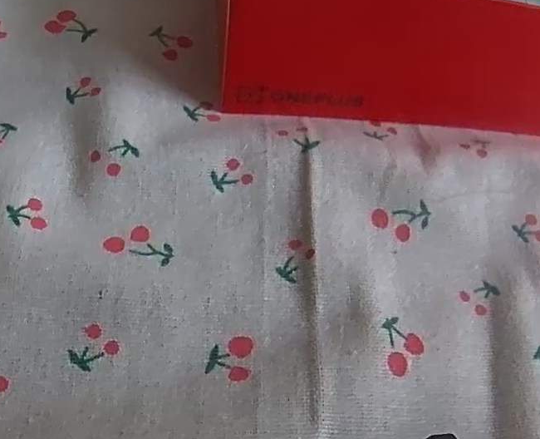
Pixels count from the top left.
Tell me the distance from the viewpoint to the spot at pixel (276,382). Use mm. 151mm
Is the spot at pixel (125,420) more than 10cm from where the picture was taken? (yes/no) yes
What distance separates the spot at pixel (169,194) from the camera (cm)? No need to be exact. 18cm
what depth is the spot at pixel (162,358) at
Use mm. 151mm
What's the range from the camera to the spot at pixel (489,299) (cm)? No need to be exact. 17cm
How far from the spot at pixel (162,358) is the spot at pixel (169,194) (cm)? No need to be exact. 5cm
